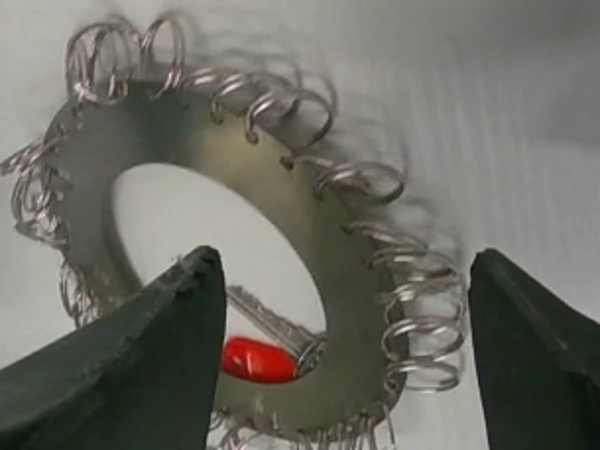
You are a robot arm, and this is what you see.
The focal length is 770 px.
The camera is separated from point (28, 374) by 8.8 centimeters.
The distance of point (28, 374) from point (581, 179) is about 12.8 centimeters.
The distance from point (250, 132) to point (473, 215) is 6.4 centimeters.
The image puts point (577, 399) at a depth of 7.9 centimeters.
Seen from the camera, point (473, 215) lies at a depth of 19.1 centimeters.
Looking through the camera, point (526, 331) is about 10.1 centimeters away.
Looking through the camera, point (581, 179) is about 17.0 centimeters away.
